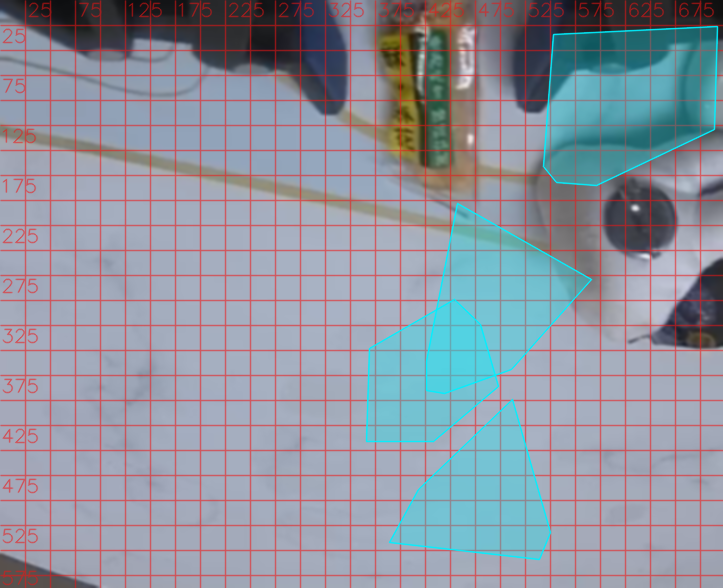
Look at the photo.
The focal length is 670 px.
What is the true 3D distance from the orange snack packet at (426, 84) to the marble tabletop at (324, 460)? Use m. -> 0.166
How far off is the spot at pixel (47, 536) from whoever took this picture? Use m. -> 0.328
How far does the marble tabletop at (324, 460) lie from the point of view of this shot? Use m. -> 0.265
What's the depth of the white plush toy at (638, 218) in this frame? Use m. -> 0.150
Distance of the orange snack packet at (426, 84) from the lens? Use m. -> 0.150
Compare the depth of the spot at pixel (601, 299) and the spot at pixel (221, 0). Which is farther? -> spot at pixel (601, 299)
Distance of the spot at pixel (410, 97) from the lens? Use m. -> 0.154
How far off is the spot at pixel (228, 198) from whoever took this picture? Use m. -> 0.192
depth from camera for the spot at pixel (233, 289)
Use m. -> 0.213
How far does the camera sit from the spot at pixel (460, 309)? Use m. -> 0.213
